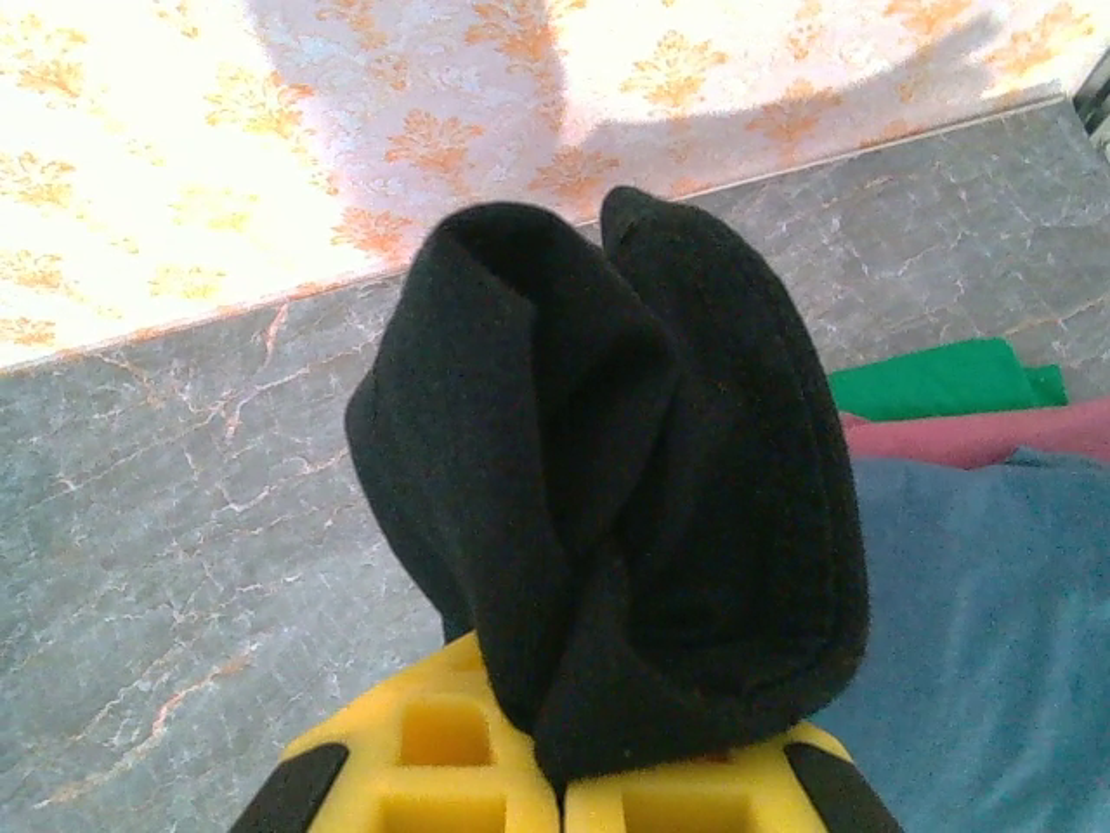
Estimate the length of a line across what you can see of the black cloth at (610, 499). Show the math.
Actual span ≈ 5.5 cm
Endpoints: (538, 208), (675, 759)
Apparent span = √((675 - 538)² + (759 - 208)²) = 568 px
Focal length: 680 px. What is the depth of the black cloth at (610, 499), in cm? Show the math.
Depth = focal length · actual span / apparent span = 680 · 5.5 / 568 = 6.6 cm
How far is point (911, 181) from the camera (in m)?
0.429
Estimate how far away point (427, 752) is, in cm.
7.1
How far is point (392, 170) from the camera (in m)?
0.407
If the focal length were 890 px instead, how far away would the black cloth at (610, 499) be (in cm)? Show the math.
Depth = focal length · actual span / apparent span = 890 · 5.5 / 568 = 8.6 cm
